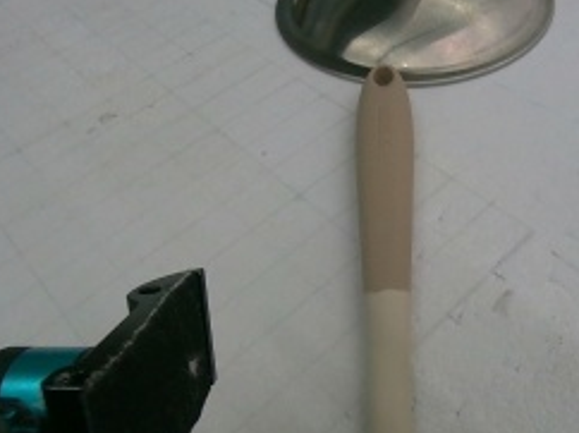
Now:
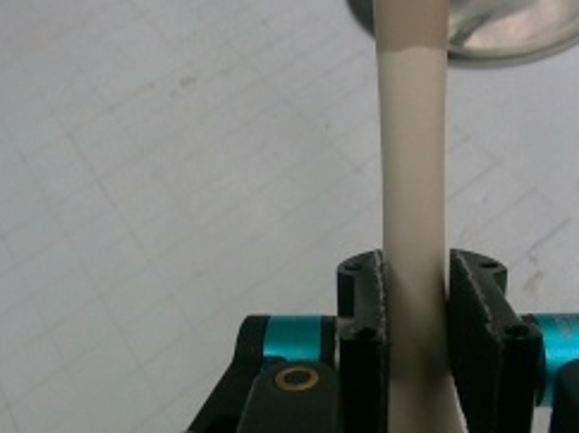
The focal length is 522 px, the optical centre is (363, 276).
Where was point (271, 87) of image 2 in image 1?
[200, 117]
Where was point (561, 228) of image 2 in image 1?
[525, 241]
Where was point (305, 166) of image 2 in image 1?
[240, 196]
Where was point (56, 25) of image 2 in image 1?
out of view
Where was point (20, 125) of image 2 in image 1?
out of view
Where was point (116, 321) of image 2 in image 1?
hidden
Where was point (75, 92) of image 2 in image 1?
out of view
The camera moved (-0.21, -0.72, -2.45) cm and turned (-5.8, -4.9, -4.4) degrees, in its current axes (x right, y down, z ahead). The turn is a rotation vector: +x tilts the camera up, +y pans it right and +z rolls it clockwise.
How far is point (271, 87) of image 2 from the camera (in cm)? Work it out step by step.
Same point in image 1: (200, 117)
Lens distortion: small
Corrected for the turn = (200, 117) rotated by (5.8, 4.9, 4.4) degrees = (257, 51)
Shift in y = 51 - 87 = -36 px
Pixels from centre = 51 - 276 = -225 px
Depth = (focal length × move down - pixels from centre × move ahead) / shift = (522 × (-0.72) - (-225) × (-2.45)) / (-36) = (-375.84 - 551.25) / (-36) = -927.09 / (-36) = 25.8 cm
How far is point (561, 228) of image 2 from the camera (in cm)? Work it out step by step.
Same point in image 1: (525, 241)
Lens distortion: small
Corrected for the turn = (525, 241) rotated by (5.8, 4.9, 4.4) degrees = (582, 200)
Shift in y = 200 - 228 = -28 px
Pixels from centre = 200 - 276 = -76 px
Depth = (focal length × move down - pixels from centre × move ahead) / shift = (522 × (-0.72) - (-76) × (-2.45)) / (-28) = (-375.84 - 186.2) / (-28) = -562.04 / (-28) = 20.1 cm
